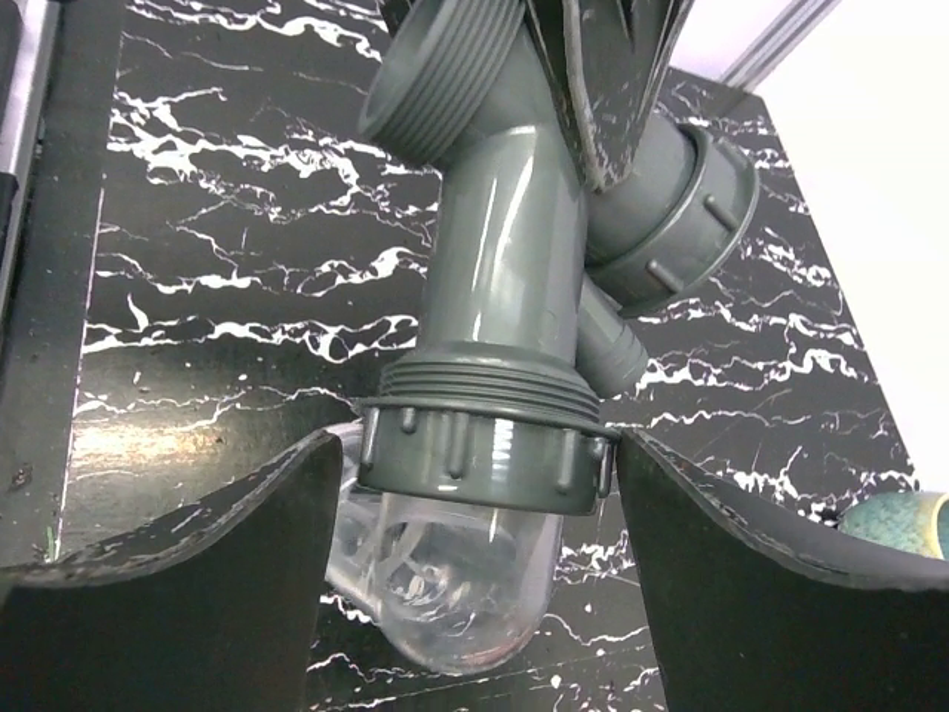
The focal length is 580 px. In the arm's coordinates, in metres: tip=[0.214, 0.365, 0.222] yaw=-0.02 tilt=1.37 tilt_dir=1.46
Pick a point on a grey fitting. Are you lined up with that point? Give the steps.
Grey fitting: at (673, 221)
Going straight down, the gripper lands at: (473, 437)
Error right in the image ≈ 0.046 m
Error up in the image ≈ 0.059 m
Image right, in the arm's axes = (cos(yaw), sin(yaw)) = (cos(-0.02), sin(-0.02)) = (1.000, -0.020)
Image up, in the arm's axes = (-sin(yaw), cos(yaw)) = (0.020, 1.000)
Move = error right * image right + error up * image up = 0.046 * (1.000, -0.020) + 0.059 * (0.020, 1.000) = (0.047, 0.058) m
Target = tip + move = (0.214, 0.365) + (0.047, 0.058) = (0.261, 0.423) m
Distance to move = sqrt(0.047^2 + 0.058^2) = 0.075 m
Lined up (within 0.02 m)? 0.075 >= 0.02, so no
